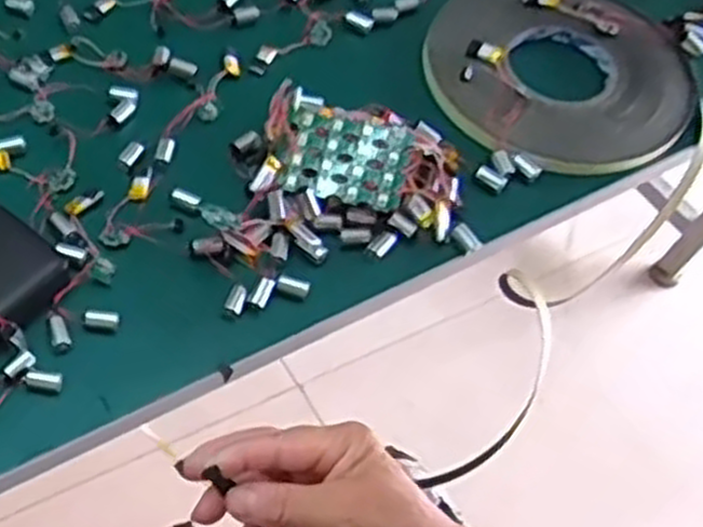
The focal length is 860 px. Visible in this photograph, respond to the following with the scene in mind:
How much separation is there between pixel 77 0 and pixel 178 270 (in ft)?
0.854

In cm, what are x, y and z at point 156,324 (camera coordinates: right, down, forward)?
(-11.9, 3.7, 51.5)

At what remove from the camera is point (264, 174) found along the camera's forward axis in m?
0.563

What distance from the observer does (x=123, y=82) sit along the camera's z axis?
2.007ft

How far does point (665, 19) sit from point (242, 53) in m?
0.335

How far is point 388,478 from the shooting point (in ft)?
1.308

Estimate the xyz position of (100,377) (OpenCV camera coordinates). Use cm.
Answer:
(-14.7, 6.7, 49.0)

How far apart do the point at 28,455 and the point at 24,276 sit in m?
0.108

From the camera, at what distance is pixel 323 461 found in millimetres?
401

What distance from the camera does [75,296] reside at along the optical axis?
51.0 centimetres

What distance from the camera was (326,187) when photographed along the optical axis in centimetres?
57.2

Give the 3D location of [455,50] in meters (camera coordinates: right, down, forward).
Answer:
(0.070, -0.154, 0.682)

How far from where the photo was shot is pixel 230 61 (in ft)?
2.121

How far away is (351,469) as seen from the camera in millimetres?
398

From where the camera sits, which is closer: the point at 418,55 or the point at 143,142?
the point at 143,142

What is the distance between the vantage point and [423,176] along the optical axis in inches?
23.18

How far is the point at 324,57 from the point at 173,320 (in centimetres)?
25.6

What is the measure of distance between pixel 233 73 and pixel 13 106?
0.529 feet

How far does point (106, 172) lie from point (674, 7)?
1.543ft
